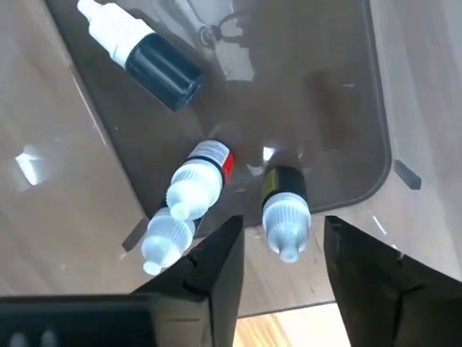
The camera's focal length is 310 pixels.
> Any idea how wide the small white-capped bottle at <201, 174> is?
Best guess: 1.7 centimeters.
